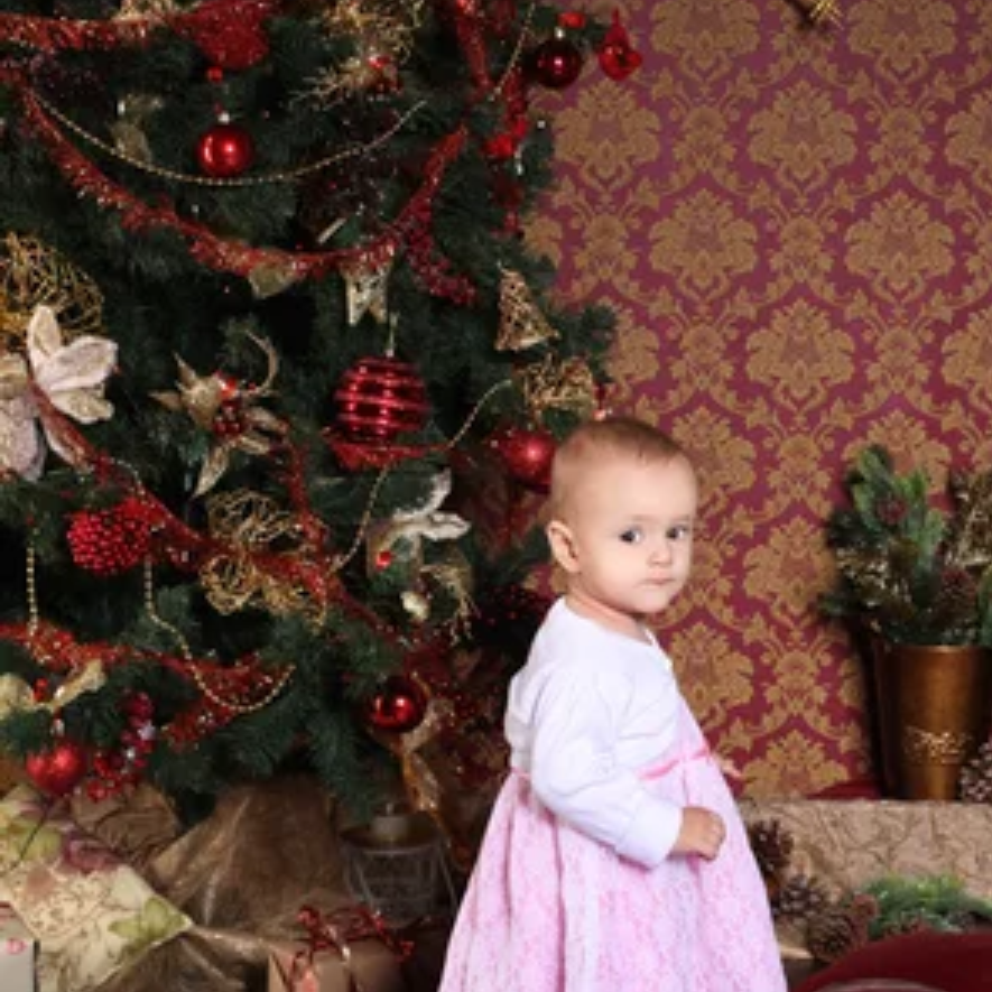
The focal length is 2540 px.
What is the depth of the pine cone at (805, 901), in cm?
492.2
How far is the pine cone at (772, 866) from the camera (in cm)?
500.4
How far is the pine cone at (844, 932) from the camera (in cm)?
466.4
